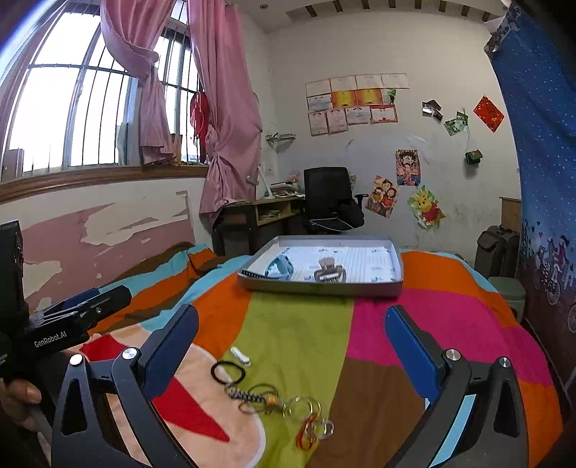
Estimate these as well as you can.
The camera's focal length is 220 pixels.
**From the black office chair at pixel (x=325, y=196), how far is the wooden table at pixel (x=259, y=212)? Reply in plain English.**
Straight-line distance, the black office chair at pixel (x=325, y=196) to the wooden table at pixel (x=259, y=212): 2.8 ft.

**Of the wooden table at pixel (x=259, y=212) and the black office chair at pixel (x=325, y=196), is the latter farther from the camera?**
yes

**If you measured from the camera, would the spot at (x=402, y=412) or the spot at (x=411, y=168) be closer? Answer in a sentence.**
Of the spot at (x=402, y=412) and the spot at (x=411, y=168), the camera is closer to the spot at (x=402, y=412).

**Need depth of the spot at (x=297, y=77) from the camera. Answer in a sentence.**
The distance between the lens and the spot at (x=297, y=77) is 7.0 ft.

**From the spot at (x=411, y=168), how far is the spot at (x=458, y=297)? Answer in a sentence.**
The spot at (x=458, y=297) lies at a distance from the spot at (x=411, y=168) of about 6.6 ft.

